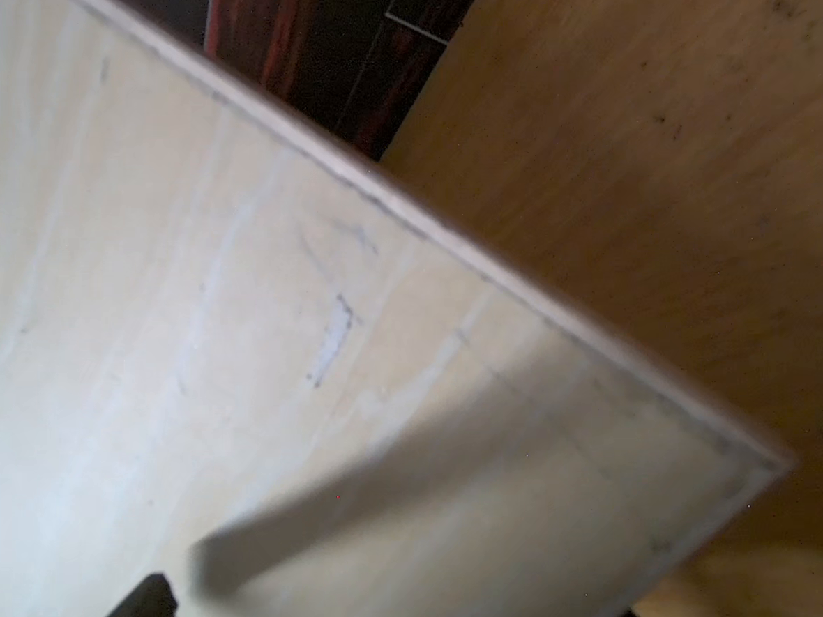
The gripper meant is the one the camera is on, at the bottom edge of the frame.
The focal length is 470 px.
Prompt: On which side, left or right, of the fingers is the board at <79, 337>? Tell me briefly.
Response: From what I can see, left.

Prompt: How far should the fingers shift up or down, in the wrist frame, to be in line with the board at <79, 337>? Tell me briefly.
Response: 44 millimetres up in the wrist view.

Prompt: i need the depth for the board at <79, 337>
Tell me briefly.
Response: 94 millimetres.

